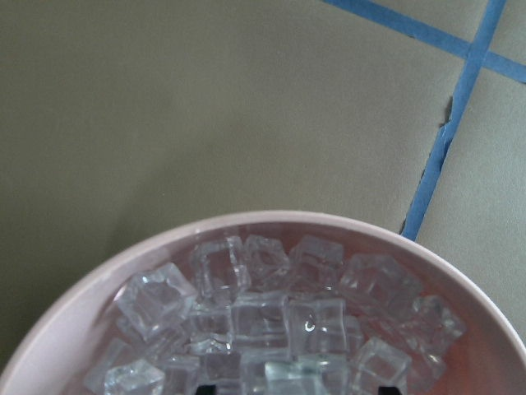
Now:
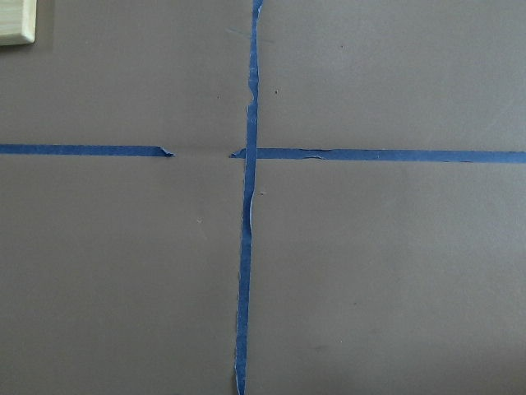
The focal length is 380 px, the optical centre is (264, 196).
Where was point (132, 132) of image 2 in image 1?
out of view
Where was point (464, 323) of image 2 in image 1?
[42, 157]
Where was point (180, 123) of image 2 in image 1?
out of view
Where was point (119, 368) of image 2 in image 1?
out of view
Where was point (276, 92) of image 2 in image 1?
out of view
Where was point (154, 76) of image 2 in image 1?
out of view
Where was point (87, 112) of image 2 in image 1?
out of view
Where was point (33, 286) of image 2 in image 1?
out of view
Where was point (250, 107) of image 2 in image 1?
out of view
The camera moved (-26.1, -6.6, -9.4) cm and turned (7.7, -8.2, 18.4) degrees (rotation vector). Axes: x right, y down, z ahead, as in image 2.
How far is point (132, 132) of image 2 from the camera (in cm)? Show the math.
Same point in image 1: out of view, so can't triangulate
Depth by eye ≈ 36.2 cm
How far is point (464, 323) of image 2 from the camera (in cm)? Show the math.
Same point in image 1: (42, 157)
Lens distortion: small
Without the rotation = (42, 157) rotated by (-7.7, 8.2, -18.4) degrees = (115, 268)
Shift in x = 115 - 464 = -349 px
Pixels from centre = 115 - 264 = -149 px
Depth = (focal length × move right - pixels from centre × move ahead) / shift = (380 × (-26.1) - (-149) × (-9.4)) / (-349) = (-9918 - 1400.6) / (-349) = -11318.6 / (-349) = 32.4 cm
